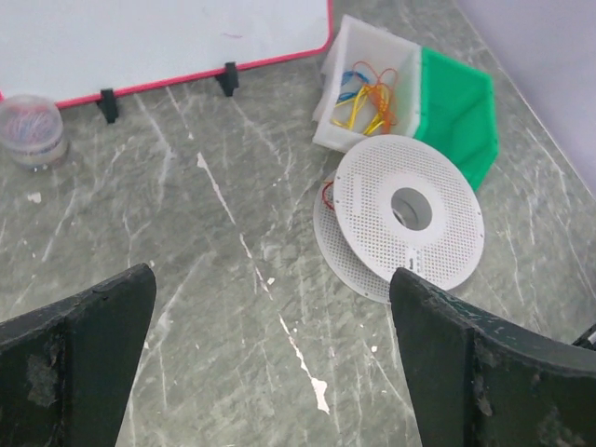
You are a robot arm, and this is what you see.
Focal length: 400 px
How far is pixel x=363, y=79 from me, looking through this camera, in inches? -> 24 in
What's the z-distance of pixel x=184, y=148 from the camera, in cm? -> 48 cm
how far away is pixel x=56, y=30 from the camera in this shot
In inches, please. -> 16 in
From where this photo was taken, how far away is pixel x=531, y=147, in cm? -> 69 cm
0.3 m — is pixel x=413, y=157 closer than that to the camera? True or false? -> false
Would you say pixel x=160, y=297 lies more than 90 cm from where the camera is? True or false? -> false
